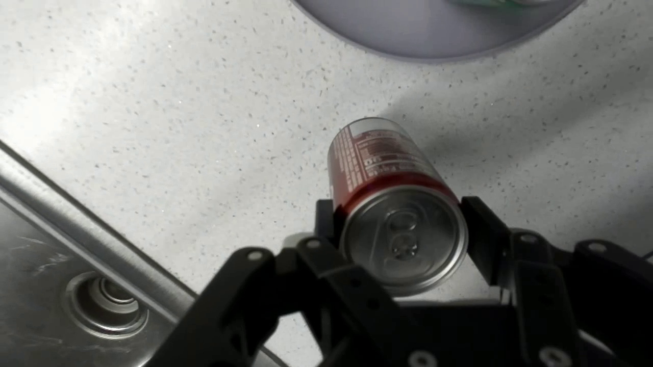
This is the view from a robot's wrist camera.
The estimated depth of the red soda can at (382, 158) from the camera is 17 cm.
The estimated depth of the spot at pixel (563, 98) from the camera is 27 cm.
The estimated depth of the spot at pixel (335, 35) from the camera is 24 cm.
The estimated depth of the spot at pixel (129, 105) from the camera is 27 cm.
